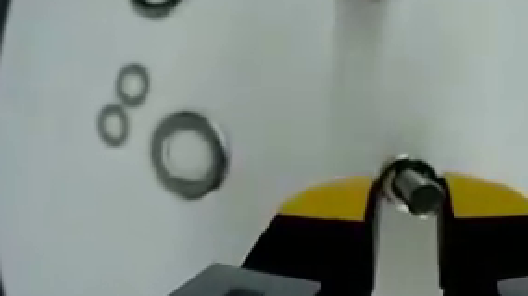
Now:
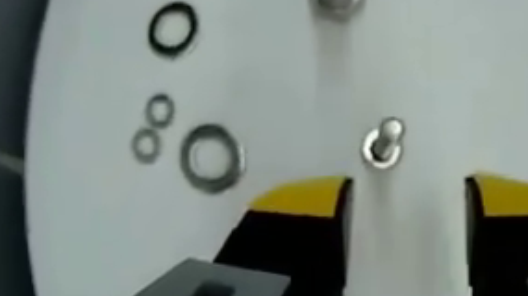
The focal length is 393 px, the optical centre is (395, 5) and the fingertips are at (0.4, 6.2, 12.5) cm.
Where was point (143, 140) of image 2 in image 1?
[110, 119]
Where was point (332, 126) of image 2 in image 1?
[349, 128]
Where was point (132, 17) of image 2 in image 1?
out of view
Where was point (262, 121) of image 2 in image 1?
[256, 112]
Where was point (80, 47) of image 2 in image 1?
out of view
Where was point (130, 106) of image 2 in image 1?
[100, 73]
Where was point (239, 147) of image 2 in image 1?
[223, 143]
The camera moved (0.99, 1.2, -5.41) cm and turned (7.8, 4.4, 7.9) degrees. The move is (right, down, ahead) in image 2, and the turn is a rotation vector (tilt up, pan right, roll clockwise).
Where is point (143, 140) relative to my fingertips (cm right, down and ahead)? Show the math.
Match in image 1: (110, 119)
Lens distortion: large, but it mostly cancels out here
Without the rotation = (110, 119) rotated by (-7.8, -4.4, -7.9) degrees = (67, 235)
Parallax in y = 235 - 140 = 95 px
Pixels from centre = 235 - 5 = 230 px
Depth = (focal length * move down - pixels from centre * move ahead) / parallax = (393 * 1.2 - 230 * (-5.41)) / 95 = (471.6 - (-1244.3)) / 95 = 1715.9 / 95 = 18.1 cm
Right of the camera: about -14.4 cm
Down from the camera: about 7.7 cm
From the fingertips = (right, down, depth) - fingertips = (-14.4, 7.7, 18.1) - (0.4, 6.2, 12.5) = (-14.8, 1.5, 5.6) cm
Would the fingertips close on that exact spot? no
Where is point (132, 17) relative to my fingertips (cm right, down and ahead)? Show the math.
Match in image 1: out of view, so can't triangulate
Depth: about 20.7 cm
Right of the camera: about -16.5 cm
Down from the camera: about 0.8 cm
From the fingertips = (right, down, depth) - fingertips = (-16.5, 0.8, 20.7) - (0.4, 6.2, 12.5) = (-16.9, -5.4, 8.2) cm
Would the fingertips close on that exact spot? no
